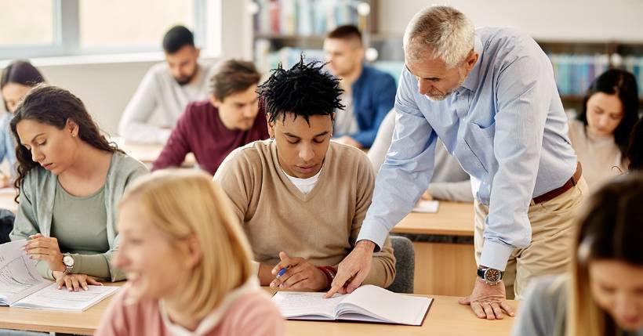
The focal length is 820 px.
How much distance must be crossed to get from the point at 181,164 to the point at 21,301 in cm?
205

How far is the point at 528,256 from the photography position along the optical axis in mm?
2494

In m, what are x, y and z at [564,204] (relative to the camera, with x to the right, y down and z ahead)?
(0.72, 0.11, 2.42)

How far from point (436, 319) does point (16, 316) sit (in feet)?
3.59

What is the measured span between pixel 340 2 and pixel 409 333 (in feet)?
15.5

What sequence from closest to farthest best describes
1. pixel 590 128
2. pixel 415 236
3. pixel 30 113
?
1. pixel 30 113
2. pixel 415 236
3. pixel 590 128

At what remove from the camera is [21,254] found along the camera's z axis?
2398 mm

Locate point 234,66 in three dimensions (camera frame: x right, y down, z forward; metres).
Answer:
(-0.43, -0.49, 3.98)

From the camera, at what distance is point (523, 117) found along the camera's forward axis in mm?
2139

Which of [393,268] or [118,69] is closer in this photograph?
[393,268]

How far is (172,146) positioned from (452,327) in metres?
2.46

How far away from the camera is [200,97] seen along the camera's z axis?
209 inches

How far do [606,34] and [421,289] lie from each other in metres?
3.51

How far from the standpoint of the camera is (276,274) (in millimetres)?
2305

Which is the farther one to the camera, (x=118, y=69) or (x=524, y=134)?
(x=118, y=69)

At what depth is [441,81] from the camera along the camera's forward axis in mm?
2184

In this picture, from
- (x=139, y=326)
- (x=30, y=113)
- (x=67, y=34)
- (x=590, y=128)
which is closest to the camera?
(x=139, y=326)

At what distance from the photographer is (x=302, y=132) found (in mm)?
2312

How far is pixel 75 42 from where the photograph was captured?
605 centimetres

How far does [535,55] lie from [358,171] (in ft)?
2.14

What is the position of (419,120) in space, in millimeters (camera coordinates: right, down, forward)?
(296, -145, 2475)

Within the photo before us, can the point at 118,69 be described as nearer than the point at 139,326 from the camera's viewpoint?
No

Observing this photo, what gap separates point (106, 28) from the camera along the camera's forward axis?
636 centimetres
